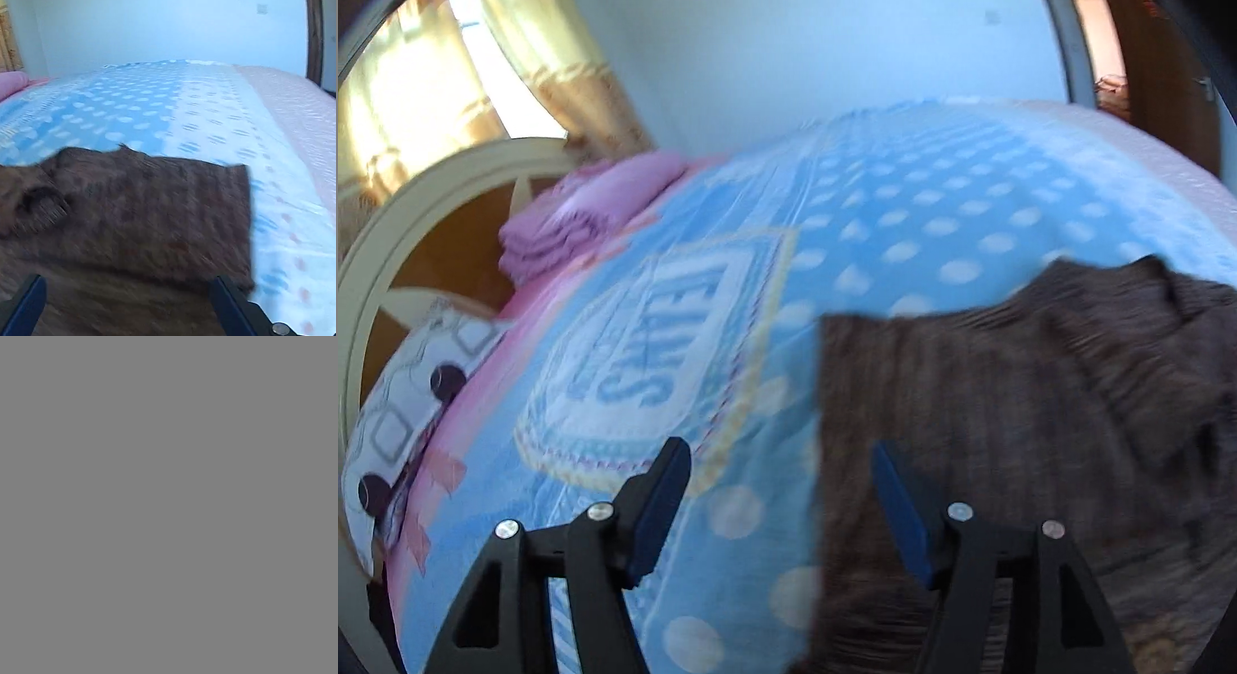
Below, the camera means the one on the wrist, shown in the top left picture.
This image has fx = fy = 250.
Does the gap between the lens and the brown knitted garment at (125, 216) exceed 19 inches? Answer yes or no.
No.

distance from camera to the surface at (282, 166)? A rough figure will do.
Estimated at 13 inches.

which one is more distant the surface at (294, 321) or the surface at (229, 173)
The surface at (229, 173).

From where this photo was taken, how far away is the surface at (297, 67)? A rough figure will do.
It's about 74 inches away.

What's the camera's distance to the surface at (297, 49)? A rough figure will do.
Close to 71 inches.

From the camera, how far is the surface at (299, 35)? A rough figure will do.
It's about 68 inches away.

The surface at (48, 292) — depth? A rough figure will do.
Around 7 inches.

Can you measure the brown knitted garment at (125, 216) to the surface at (229, 173)? A rough figure will do.
approx 5 inches

